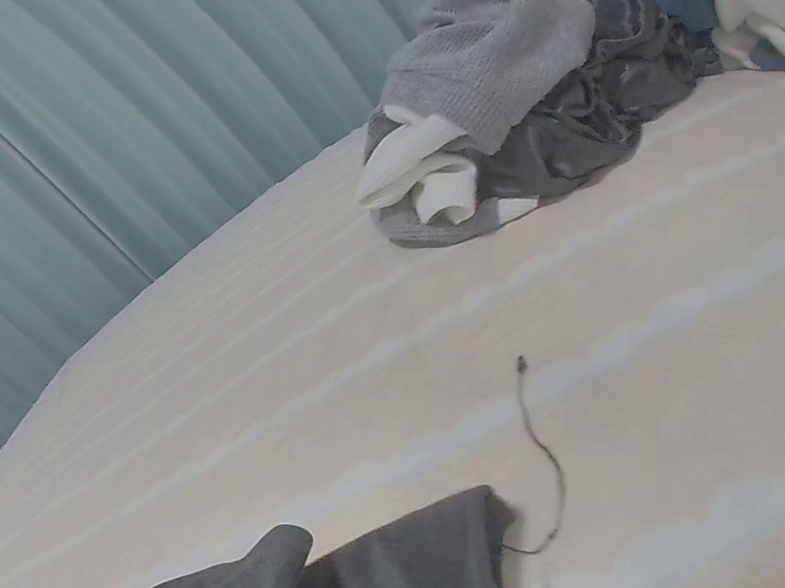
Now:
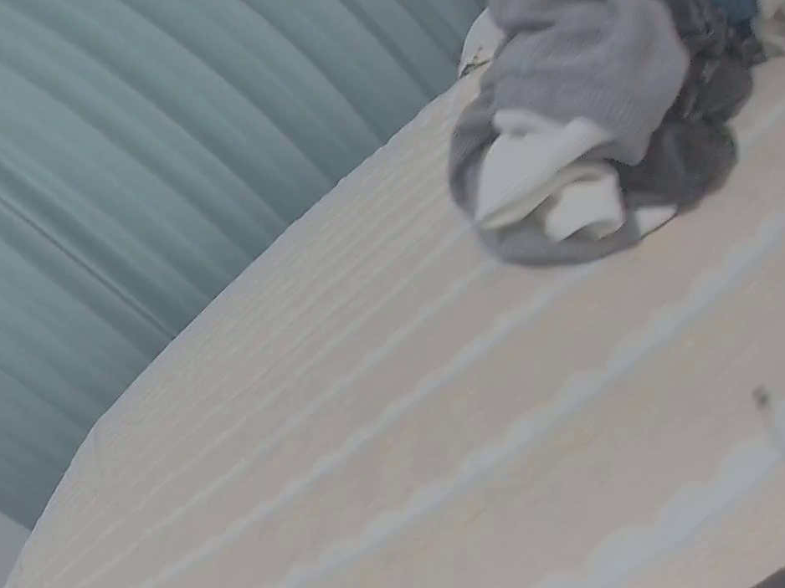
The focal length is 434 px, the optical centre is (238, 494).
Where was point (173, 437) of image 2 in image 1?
[118, 377]
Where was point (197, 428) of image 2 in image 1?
[136, 369]
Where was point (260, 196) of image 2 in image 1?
[252, 155]
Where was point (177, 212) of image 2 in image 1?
[169, 160]
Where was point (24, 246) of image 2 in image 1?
[16, 179]
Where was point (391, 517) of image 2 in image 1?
[224, 446]
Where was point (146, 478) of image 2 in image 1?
[89, 411]
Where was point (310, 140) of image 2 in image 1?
[309, 105]
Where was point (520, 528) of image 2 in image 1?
[297, 457]
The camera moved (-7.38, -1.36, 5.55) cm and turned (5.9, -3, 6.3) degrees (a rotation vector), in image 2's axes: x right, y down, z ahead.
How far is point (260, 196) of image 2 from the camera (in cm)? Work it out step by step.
Match in image 1: (252, 155)
Lens distortion: too large to triangulate
Depth ≈ 124.2 cm
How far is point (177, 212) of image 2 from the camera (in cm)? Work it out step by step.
Match in image 1: (169, 160)
Lens distortion: too large to triangulate
Depth ≈ 129.9 cm
